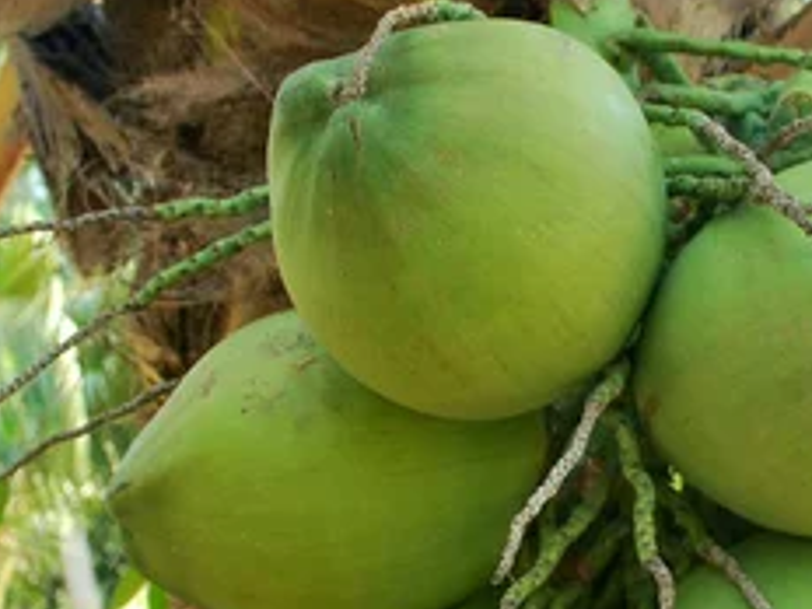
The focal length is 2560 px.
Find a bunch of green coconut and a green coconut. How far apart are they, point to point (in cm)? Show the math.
Bunch of green coconut: at (635, 491), depth ≈ 141.1 cm
Green coconut: at (316, 495), depth ≈ 143.5 cm
Difference across the image ≈ 17.9 cm
Depth difference = 143.5 − 141.1 = 2.4 cm
Straight-line distance = √(difference across the image² + depth difference²) = √(17.9² + 2.4²) = 18.1 cm
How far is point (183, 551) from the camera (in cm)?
145.6
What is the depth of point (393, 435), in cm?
145.1
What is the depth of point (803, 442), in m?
1.355
